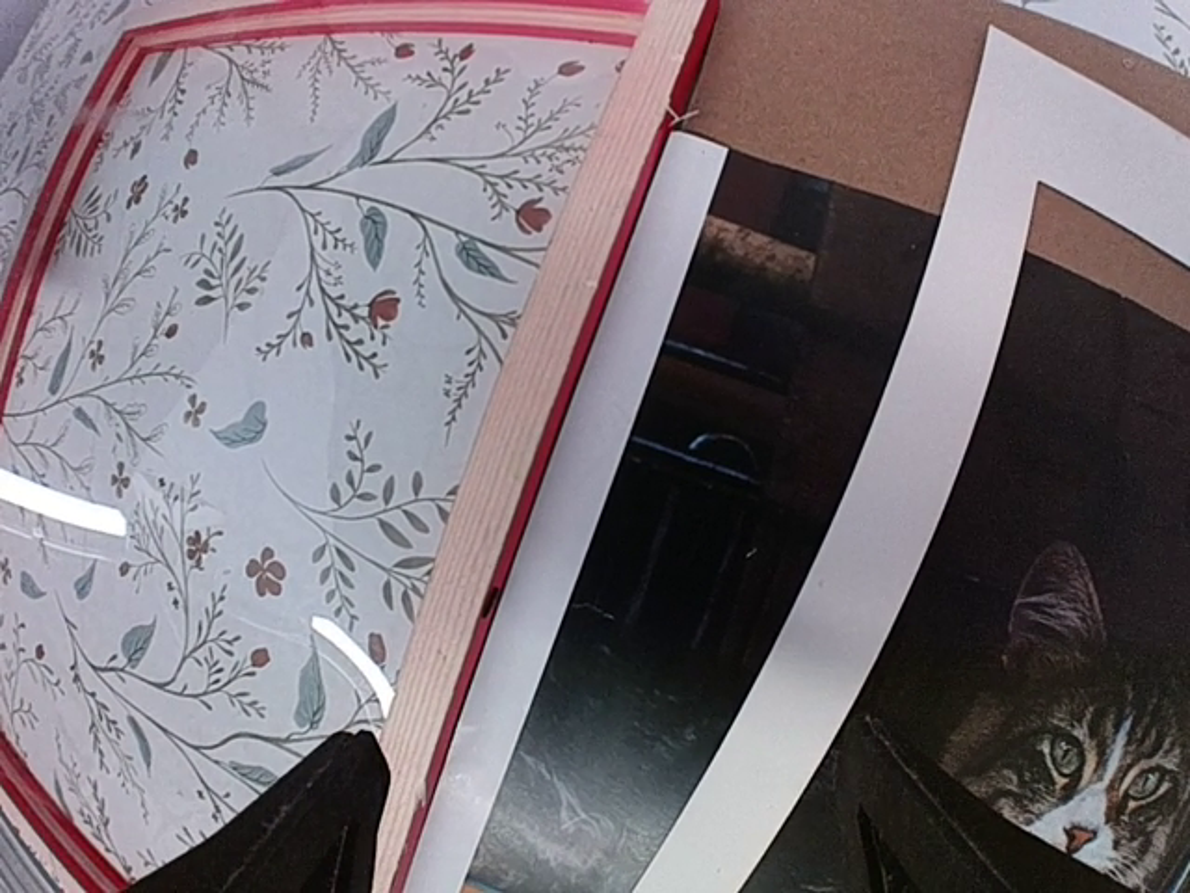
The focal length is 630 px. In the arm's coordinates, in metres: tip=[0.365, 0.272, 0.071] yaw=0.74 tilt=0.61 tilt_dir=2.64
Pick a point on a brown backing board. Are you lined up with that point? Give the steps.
Brown backing board: pixel (848, 93)
Where the gripper would land if it went straight down: (656, 683)
Gap right in the picture ≈ 0.064 m
Gap up in the picture ≈ 0.157 m
Picture right, in the arm's axes = (cos(yaw), sin(yaw)) = (cos(0.74), sin(0.74)) = (0.738, 0.674)
Picture up, in the arm's axes = (-sin(yaw), cos(yaw)) = (-0.674, 0.738)
Move = gap right * picture right + gap up * picture up = 0.064 * (0.738, 0.674) + 0.157 * (-0.674, 0.738) = (-0.059, 0.159) m
New position = tip + move = (0.365, 0.272) + (-0.059, 0.159) = (0.306, 0.431) m
Distance to move = sqrt((-0.059)^2 + 0.159^2) = 0.170 m
Lined up (within 0.02 m)? 0.170 >= 0.02, so no
